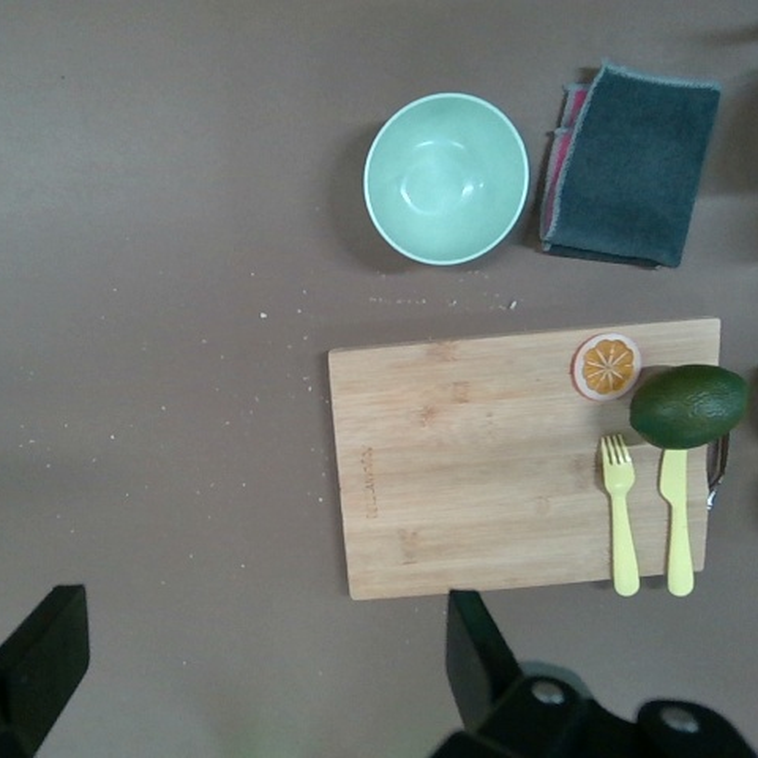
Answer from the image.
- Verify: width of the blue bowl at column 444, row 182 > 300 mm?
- No
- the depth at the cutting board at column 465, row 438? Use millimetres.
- ~530 mm
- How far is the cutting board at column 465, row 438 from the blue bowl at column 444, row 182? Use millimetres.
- ~214 mm
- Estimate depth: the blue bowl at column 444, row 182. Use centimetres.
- ~48.2 cm
